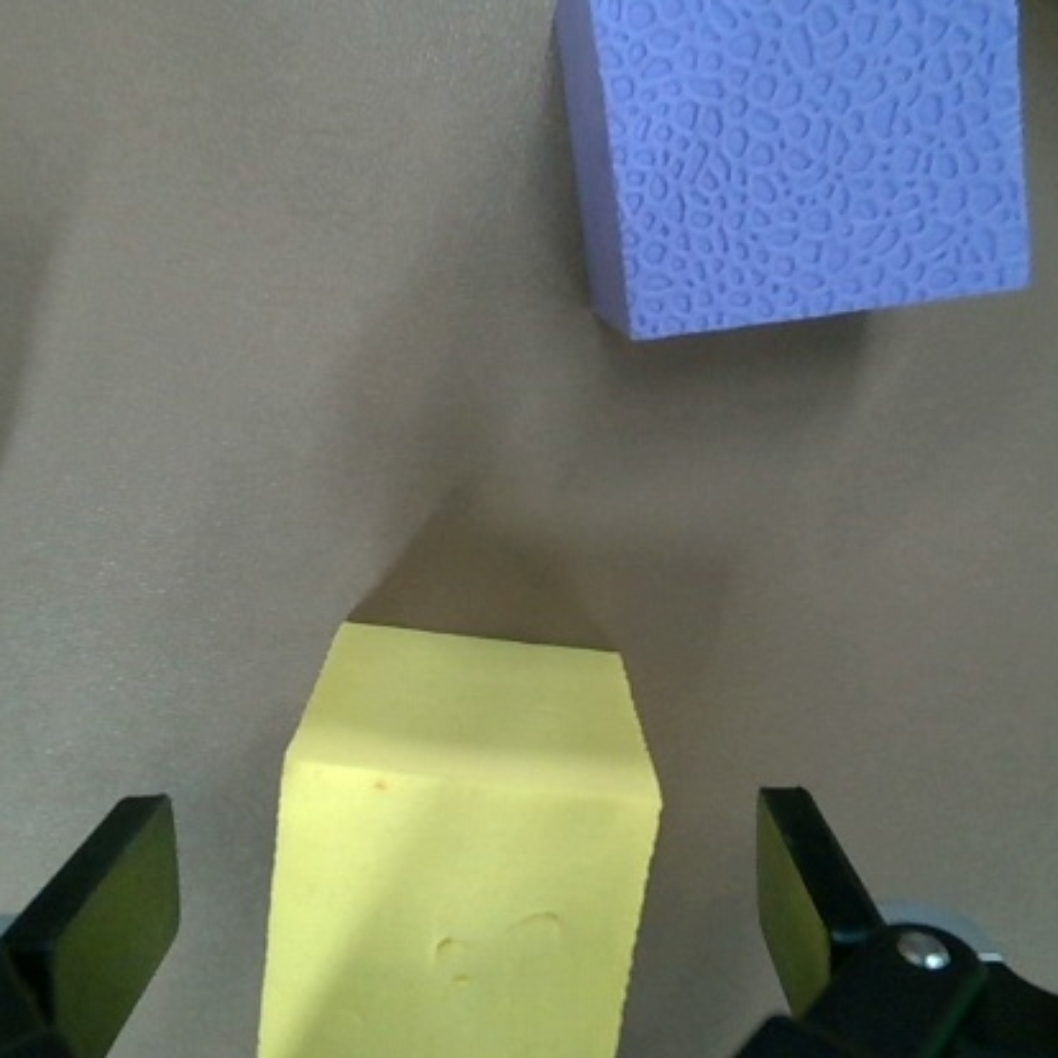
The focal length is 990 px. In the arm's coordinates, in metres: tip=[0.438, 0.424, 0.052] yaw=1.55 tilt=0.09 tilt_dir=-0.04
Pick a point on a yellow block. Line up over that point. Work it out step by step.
Yellow block: pixel (466, 821)
Spot straight below the gripper: (467, 808)
Error right in the image ~ 0.001 m
Error up in the image ~ 0.003 m
Image right, in the arm's axes = (cos(yaw), sin(yaw)) = (cos(1.55), sin(1.55)) = (0.021, 1.000)
Image up, in the arm's axes = (-sin(yaw), cos(yaw)) = (-1.000, 0.021)
Move = error right * image right + error up * image up = 0.001 * (0.021, 1.000) + 0.003 * (-1.000, 0.021) = (-0.003, 0.001) m
New position = tip + move = (0.438, 0.424) + (-0.003, 0.001) = (0.435, 0.425) m
Length of the move = sqrt((-0.003)**2 + 0.001**2) = 0.003 m
Lined up to begin with (within 0.02 m)? 0.003 < 0.02, so yes
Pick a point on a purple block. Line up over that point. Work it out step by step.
Purple block: pixel (790, 54)
Spot straight below the gripper: (467, 808)
Error right in the image ~ 0.049 m
Error up in the image ~ 0.117 m
Image right, in the arm's axes = (cos(yaw), sin(yaw)) = (cos(1.55), sin(1.55)) = (0.021, 1.000)
Image up, in the arm's axes = (-sin(yaw), cos(yaw)) = (-1.000, 0.021)
Move = error right * image right + error up * image up = 0.049 * (0.021, 1.000) + 0.117 * (-1.000, 0.021) = (-0.116, 0.051) m
New position = tip + move = (0.438, 0.424) + (-0.116, 0.051) = (0.322, 0.475) m
Length of the move = sqrt((-0.116)**2 + 0.051**2) = 0.127 m
Lined up to begin with (within 0.02 m)? 0.127 >= 0.02, so no
